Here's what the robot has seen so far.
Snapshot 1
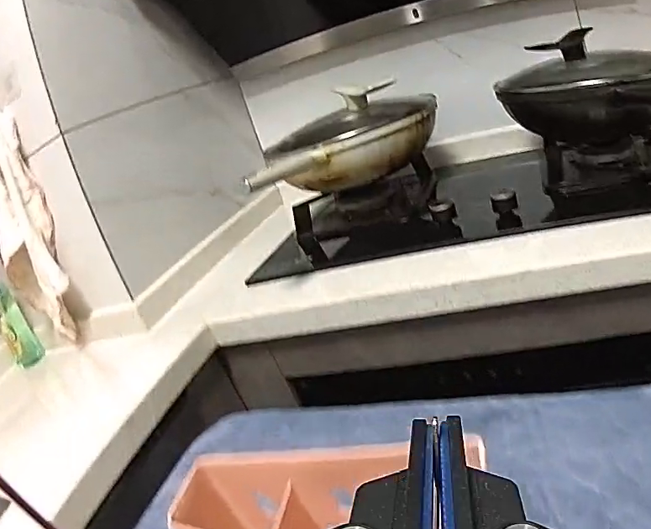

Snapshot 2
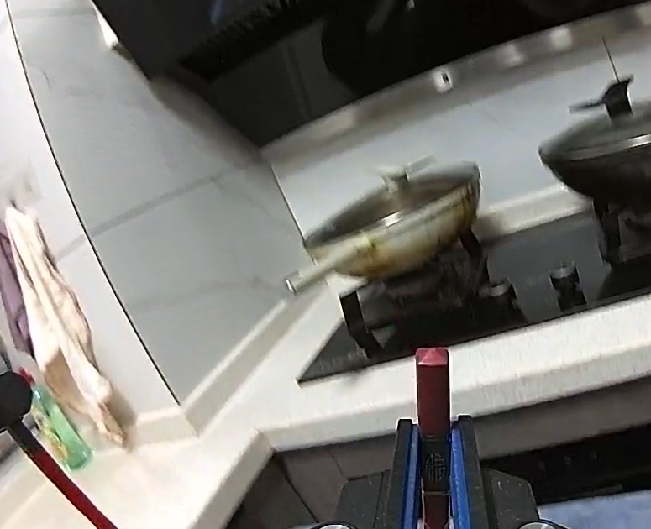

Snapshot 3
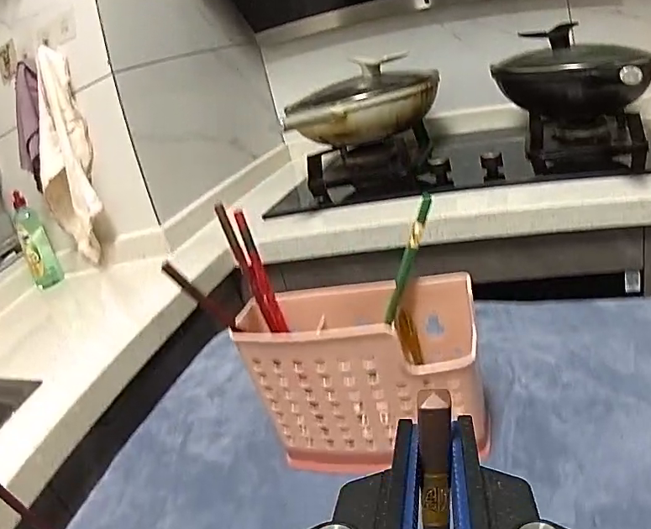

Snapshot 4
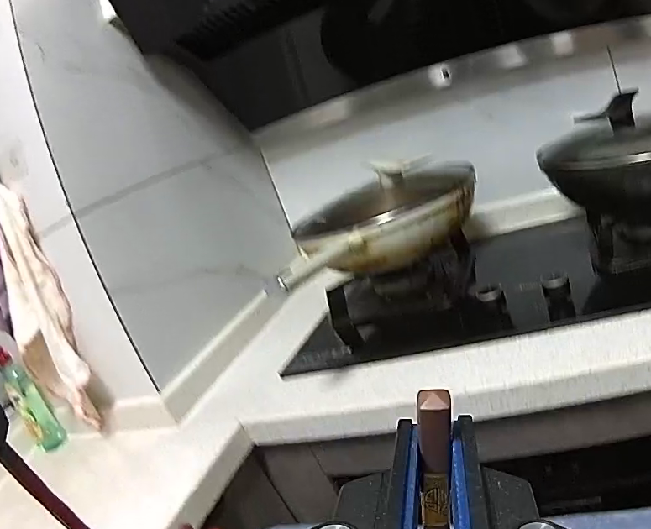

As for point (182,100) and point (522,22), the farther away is point (182,100).
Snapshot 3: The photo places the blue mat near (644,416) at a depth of 37.4cm.
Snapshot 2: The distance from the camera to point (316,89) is 102.0cm.
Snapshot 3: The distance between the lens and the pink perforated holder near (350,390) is 39.0cm.
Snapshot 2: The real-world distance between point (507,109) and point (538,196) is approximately 19.4cm.
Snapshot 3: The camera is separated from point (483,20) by 111.7cm.
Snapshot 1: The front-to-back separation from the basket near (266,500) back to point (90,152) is 47.3cm.
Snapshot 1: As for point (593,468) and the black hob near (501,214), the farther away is the black hob near (501,214).
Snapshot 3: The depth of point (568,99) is 79.6cm.
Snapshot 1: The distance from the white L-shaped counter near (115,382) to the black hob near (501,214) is 62.4cm.
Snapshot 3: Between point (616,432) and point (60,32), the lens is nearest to point (616,432).
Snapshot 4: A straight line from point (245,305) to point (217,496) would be 46.1cm long.
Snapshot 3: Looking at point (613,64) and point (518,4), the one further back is point (518,4).
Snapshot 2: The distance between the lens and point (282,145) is 115.1cm.
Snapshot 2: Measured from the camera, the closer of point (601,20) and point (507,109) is point (601,20).
